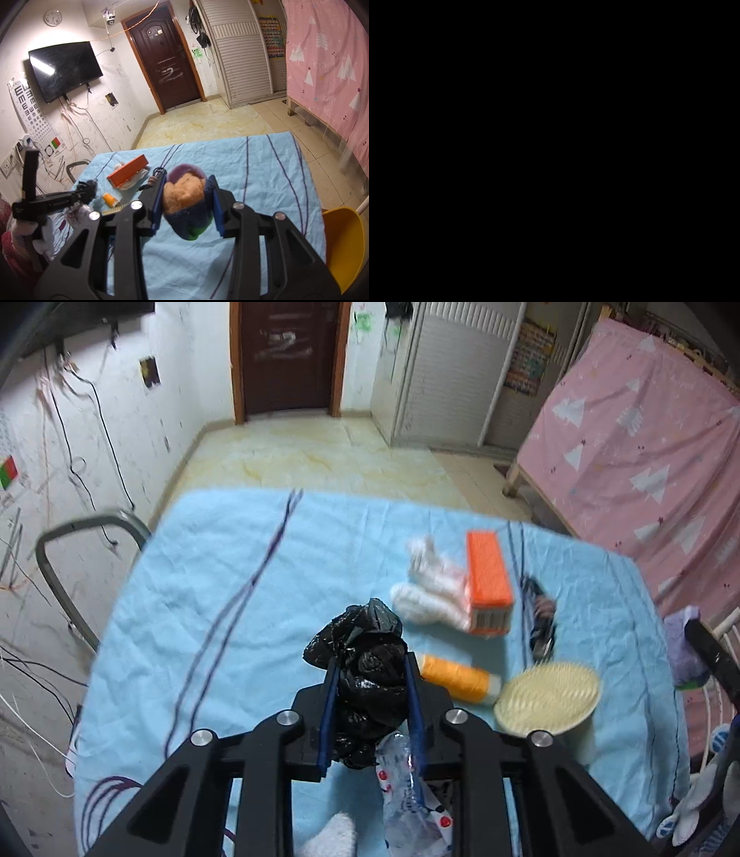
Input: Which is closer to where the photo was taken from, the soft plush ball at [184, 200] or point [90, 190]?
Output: The soft plush ball at [184, 200]
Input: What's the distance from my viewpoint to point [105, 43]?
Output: About 156.8 cm
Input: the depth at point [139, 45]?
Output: About 198.1 cm
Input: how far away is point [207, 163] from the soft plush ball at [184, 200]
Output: About 16.2 cm
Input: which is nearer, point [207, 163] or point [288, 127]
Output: Point [207, 163]
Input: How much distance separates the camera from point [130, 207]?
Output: About 7.5 cm
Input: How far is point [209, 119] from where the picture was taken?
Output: About 198.8 cm
